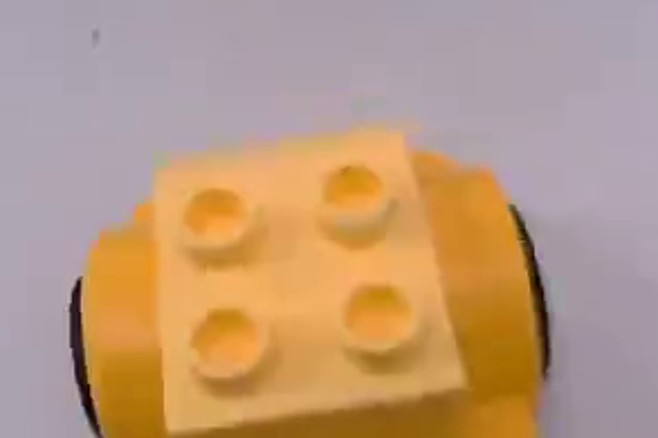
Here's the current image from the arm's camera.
Query: I'm curious how wide the yellow studded block at (302, 286) is. Reply in plain English.
Result: 0.031 metres wide.
